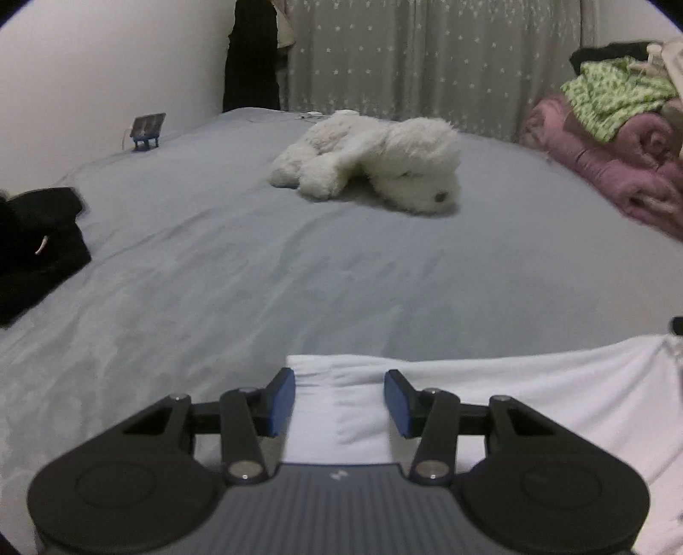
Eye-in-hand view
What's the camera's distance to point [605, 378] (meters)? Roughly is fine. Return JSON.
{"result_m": 0.16}
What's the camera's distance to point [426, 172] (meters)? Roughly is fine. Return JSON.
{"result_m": 0.33}
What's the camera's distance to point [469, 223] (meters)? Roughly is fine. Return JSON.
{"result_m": 0.34}
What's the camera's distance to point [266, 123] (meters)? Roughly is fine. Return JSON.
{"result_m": 0.96}
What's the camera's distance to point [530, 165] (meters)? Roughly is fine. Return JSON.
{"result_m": 0.71}
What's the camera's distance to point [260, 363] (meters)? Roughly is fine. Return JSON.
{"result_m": 0.17}
